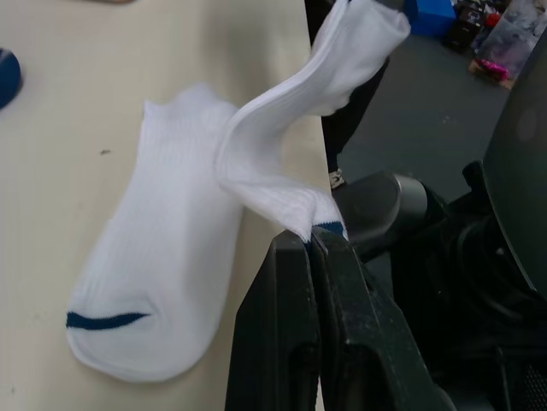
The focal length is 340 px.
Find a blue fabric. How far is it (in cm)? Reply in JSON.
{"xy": [74, 320], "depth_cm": 17.0}
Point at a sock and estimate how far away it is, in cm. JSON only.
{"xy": [147, 304], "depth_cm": 18.1}
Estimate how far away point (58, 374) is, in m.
0.158
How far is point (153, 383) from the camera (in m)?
0.162
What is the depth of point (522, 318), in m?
0.284
